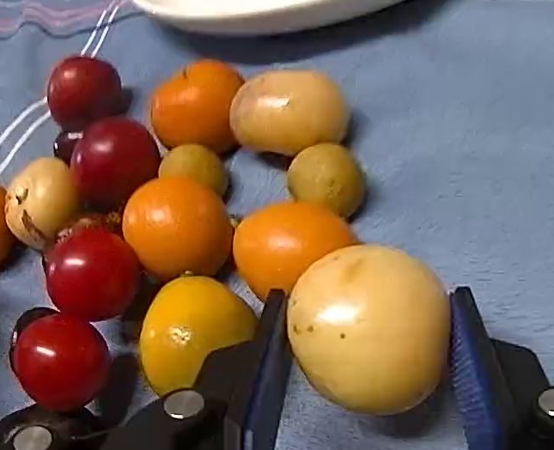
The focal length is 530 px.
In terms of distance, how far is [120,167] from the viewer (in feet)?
0.669

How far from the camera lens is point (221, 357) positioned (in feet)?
0.321

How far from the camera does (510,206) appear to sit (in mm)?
161

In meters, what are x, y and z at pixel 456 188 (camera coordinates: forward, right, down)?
(0.173, 0.061, -0.012)

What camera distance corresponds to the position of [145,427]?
0.076 m

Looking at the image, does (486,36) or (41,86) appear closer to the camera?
(486,36)

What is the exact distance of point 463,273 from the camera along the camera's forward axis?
155 millimetres

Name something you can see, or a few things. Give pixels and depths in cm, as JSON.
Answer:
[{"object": "pale yellow fruit", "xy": [373, 327], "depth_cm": 10.4}]

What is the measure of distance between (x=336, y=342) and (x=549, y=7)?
0.200m

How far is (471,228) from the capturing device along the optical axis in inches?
6.40

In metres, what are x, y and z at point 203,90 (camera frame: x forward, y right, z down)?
(0.212, -0.031, -0.054)

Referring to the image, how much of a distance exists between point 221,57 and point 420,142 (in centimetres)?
13.4

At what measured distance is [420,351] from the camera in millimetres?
104

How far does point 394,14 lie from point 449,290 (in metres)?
0.155

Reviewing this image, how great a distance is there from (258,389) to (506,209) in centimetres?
11.2

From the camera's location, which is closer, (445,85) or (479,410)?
(479,410)

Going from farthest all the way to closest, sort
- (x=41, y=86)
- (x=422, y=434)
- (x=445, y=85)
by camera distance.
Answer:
1. (x=41, y=86)
2. (x=445, y=85)
3. (x=422, y=434)

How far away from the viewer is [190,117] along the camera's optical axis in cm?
21.2
